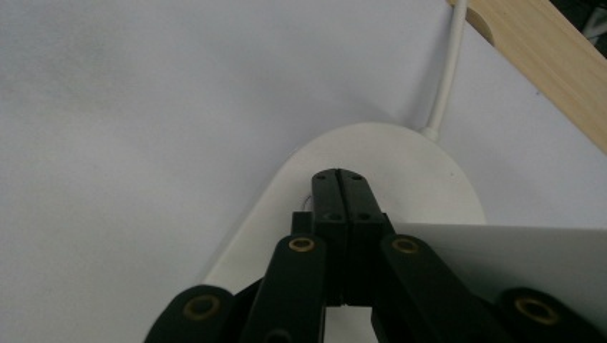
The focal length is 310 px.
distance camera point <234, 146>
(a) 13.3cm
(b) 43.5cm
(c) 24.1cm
a
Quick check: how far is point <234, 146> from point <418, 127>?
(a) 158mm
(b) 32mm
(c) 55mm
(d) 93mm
d
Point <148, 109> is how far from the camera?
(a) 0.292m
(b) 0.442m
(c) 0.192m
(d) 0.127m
d
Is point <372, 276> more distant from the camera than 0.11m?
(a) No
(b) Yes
a
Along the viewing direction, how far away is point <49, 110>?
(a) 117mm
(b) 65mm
a
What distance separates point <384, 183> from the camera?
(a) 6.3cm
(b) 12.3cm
b
